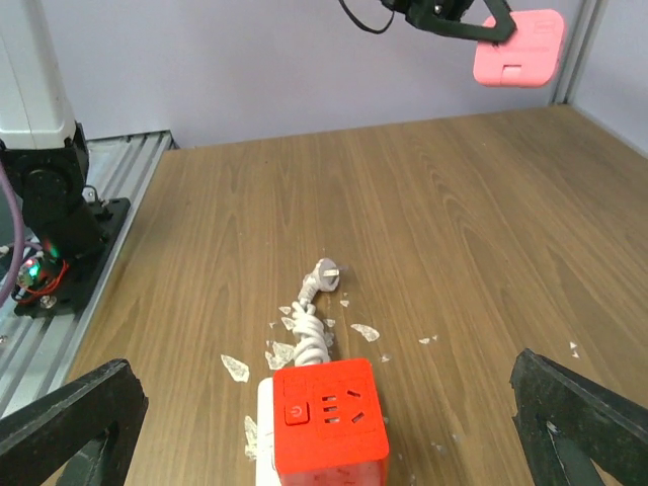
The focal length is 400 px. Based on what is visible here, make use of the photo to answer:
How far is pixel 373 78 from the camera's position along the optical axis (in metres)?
0.667

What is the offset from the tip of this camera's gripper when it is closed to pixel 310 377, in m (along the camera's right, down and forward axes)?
(-0.009, 0.045, 0.136)

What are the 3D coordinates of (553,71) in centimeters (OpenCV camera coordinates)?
(18.1, -13.8, 31.2)

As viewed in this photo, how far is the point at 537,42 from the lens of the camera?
0.313m

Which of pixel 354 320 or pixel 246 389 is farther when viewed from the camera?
pixel 354 320

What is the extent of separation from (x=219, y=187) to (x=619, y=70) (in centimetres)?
62.2

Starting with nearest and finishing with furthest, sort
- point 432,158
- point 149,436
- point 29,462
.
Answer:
point 29,462, point 149,436, point 432,158

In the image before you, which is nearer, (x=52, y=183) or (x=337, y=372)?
(x=337, y=372)

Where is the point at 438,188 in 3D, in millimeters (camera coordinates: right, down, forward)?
(149, -73, 521)

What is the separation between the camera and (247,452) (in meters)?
0.290

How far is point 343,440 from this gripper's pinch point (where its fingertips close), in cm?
12.8

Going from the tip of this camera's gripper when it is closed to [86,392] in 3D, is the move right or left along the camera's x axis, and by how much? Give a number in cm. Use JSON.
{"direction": "left", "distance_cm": 4.8}

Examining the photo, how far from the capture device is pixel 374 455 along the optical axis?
0.650 feet

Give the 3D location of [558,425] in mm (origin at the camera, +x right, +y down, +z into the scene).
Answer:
(45, 35, 76)

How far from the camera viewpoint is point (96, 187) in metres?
0.589

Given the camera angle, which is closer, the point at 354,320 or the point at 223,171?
the point at 354,320

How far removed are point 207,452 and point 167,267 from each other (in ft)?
0.723

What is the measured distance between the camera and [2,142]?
0.362 m

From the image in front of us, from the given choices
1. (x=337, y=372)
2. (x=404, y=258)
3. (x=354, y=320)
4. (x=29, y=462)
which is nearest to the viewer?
(x=29, y=462)

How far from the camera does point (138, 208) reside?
544mm

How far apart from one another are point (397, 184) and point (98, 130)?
1.772 ft

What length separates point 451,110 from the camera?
71.2 cm

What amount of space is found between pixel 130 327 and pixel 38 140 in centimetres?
19.6

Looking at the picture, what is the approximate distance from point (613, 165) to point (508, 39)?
12.71 inches

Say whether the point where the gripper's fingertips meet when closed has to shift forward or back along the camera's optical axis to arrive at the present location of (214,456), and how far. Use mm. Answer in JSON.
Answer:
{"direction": "forward", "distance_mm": 194}

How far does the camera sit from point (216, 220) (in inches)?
19.92

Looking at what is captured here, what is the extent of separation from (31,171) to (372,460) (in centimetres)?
39.6
